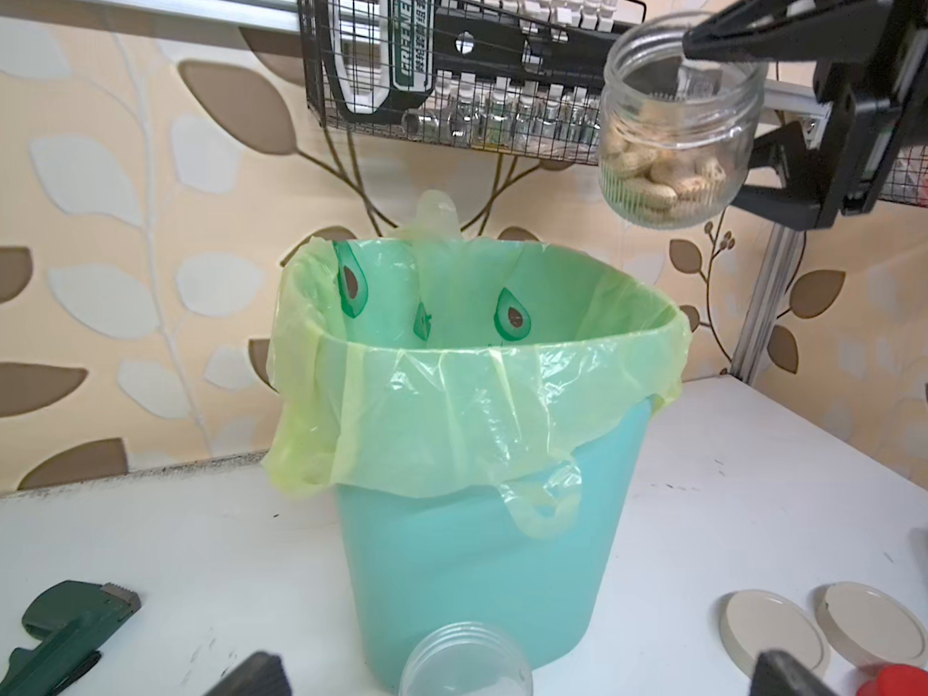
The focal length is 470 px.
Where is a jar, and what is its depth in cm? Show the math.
Location: (679, 106)
Opposite edges: (601, 111), (755, 129)
Size in the image = √((755 − 601)² + (129 − 111)²) = 155 px
Real size ≈ 8.2 cm
Depth = focal length × real size ÷ size in the image = 470 × 8.2 ÷ 155 = 24.9 cm
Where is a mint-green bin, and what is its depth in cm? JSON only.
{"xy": [444, 562], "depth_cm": 26.0}
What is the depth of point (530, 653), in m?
0.339
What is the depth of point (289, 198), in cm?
48.8
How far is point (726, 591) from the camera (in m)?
0.440
